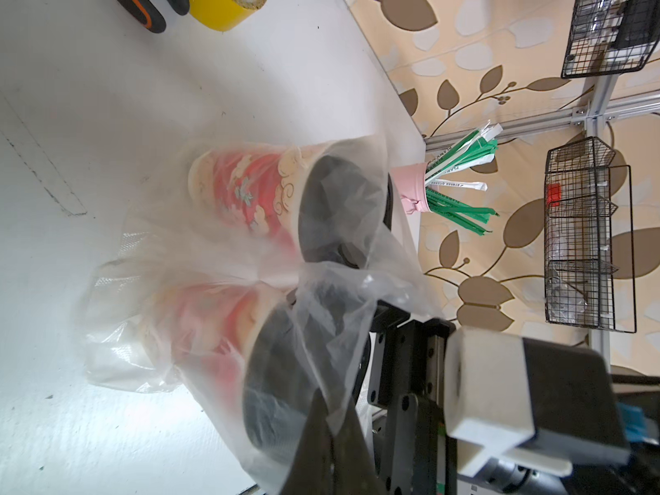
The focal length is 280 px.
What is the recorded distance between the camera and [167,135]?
0.251 metres

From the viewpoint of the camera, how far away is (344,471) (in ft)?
0.203

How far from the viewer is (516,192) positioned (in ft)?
2.479

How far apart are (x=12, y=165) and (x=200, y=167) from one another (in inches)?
4.46

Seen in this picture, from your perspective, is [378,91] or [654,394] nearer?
[654,394]

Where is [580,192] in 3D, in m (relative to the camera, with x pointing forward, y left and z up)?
(0.615, -0.568, 0.119)

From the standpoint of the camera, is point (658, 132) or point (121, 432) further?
point (658, 132)

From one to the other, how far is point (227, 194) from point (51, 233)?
0.118m

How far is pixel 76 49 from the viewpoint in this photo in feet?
0.657

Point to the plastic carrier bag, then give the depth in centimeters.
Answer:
(118, 364), 22.3 centimeters

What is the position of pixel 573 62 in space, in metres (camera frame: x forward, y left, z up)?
(0.385, -0.347, 0.248)

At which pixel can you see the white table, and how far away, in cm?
[24, 257], 18.1 cm

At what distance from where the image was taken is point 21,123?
179 mm

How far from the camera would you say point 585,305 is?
22.97 inches

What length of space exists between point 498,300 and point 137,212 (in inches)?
31.94

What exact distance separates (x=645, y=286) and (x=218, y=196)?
85.2 centimetres

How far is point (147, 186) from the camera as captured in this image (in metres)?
0.238

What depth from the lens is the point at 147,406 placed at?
0.788 ft

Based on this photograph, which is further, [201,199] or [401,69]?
[401,69]
